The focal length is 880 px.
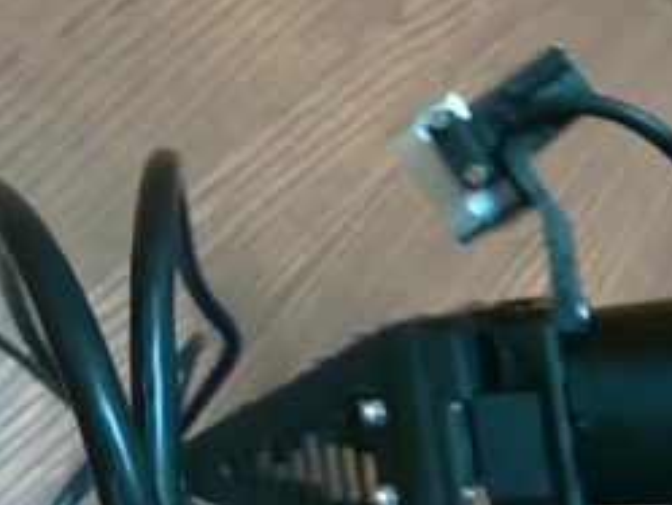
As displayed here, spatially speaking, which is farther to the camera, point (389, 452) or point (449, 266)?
point (449, 266)

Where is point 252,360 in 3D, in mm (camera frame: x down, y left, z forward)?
(56, 44, 450)

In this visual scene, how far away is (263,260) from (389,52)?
0.630 feet

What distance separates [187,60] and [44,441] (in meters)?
0.239

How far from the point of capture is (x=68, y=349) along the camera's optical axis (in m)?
0.086

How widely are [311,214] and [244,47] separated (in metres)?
0.112

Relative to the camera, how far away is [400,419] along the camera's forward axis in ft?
0.696

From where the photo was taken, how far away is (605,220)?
0.632 metres

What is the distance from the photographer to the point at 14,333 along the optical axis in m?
0.389

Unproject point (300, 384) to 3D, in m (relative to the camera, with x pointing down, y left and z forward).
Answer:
(0.034, 0.010, 0.229)

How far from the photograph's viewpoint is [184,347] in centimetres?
43.2

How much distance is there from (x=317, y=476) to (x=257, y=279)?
24.9cm

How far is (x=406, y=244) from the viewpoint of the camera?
53.5 cm

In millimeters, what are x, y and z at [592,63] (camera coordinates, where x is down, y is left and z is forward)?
(-137, -183, 696)

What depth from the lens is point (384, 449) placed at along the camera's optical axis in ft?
0.711

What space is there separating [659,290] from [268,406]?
0.460m

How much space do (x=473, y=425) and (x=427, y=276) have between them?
31.3cm

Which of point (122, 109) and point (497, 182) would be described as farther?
point (122, 109)

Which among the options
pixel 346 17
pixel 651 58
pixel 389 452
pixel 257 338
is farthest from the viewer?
pixel 651 58

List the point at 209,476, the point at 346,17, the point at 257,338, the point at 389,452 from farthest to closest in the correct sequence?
the point at 346,17
the point at 257,338
the point at 209,476
the point at 389,452

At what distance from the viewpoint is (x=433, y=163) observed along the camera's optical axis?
260mm

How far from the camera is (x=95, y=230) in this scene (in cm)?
43.3

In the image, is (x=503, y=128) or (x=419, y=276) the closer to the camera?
(x=503, y=128)
